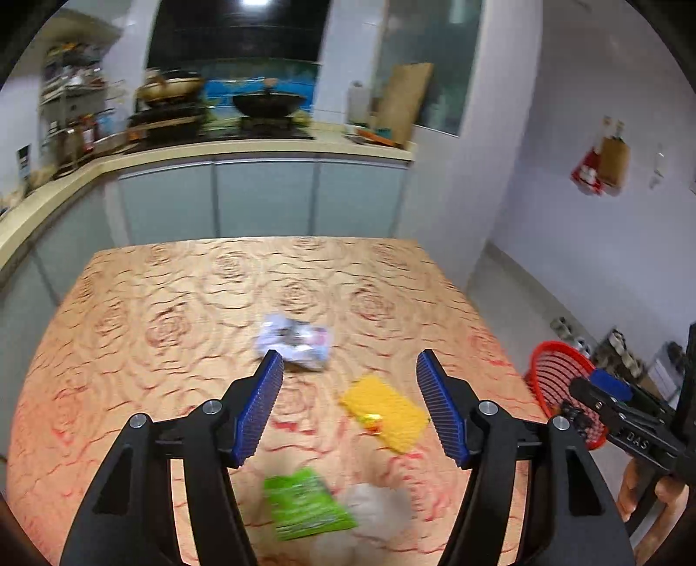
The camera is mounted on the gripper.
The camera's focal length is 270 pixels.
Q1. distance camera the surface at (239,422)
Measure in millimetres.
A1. 69 millimetres

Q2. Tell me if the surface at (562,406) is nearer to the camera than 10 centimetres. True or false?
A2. false

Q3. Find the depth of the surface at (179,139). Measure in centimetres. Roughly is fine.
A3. 75 centimetres

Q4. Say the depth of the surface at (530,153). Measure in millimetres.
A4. 1603 millimetres

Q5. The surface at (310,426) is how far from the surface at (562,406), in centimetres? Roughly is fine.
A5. 40 centimetres

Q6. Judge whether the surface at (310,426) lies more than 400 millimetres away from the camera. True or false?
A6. false

